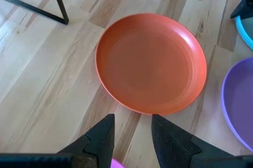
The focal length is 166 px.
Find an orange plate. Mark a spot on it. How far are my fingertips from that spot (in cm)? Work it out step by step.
Where the fingertips would meet: at (135, 121), depth ≈ 11.0 cm
Orange plate: at (151, 63), depth ≈ 31.5 cm
Ahead = object depth − fingertip depth = 31.5 − 11.0 = 20.5 cm
Right of the fingertips ≈ 5.0 cm
Down from the fingertips ≈ -7.6 cm
Distance = √(ahead² + right² + down²) = √(20.5² + 5.0² + (-7.6)²) = 22.4 cm
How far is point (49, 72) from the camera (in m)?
0.297
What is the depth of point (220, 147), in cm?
28.4
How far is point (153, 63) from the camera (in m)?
0.315
